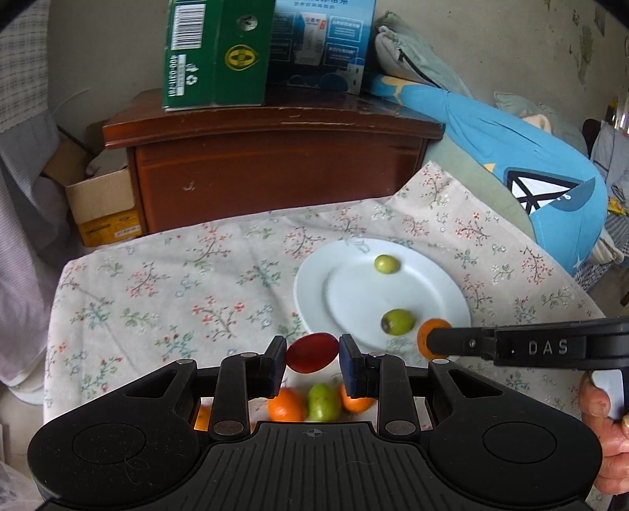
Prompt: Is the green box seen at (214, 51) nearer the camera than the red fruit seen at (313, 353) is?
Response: Nope

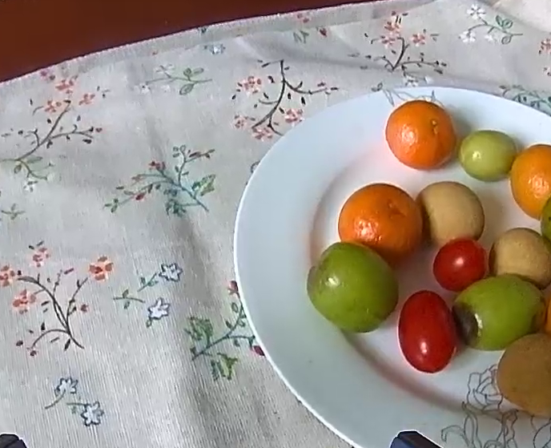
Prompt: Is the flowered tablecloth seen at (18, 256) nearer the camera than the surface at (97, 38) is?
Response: Yep

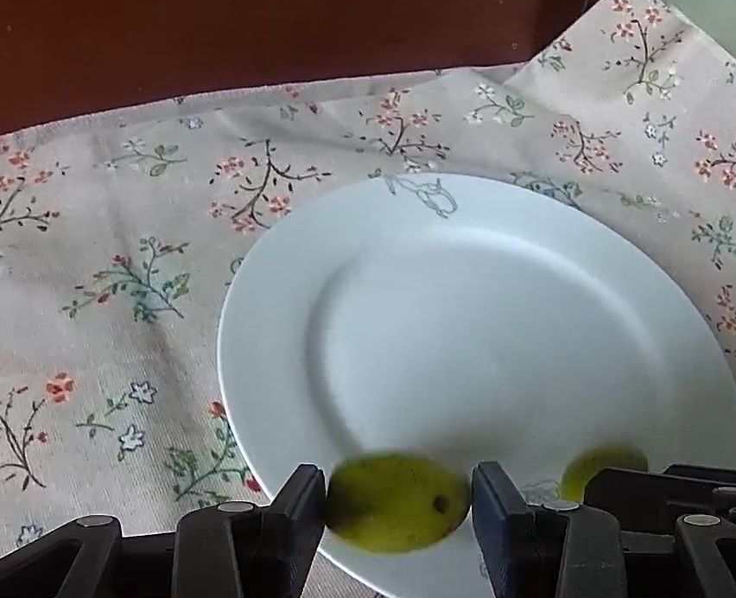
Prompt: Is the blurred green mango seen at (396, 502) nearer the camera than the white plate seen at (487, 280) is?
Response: Yep

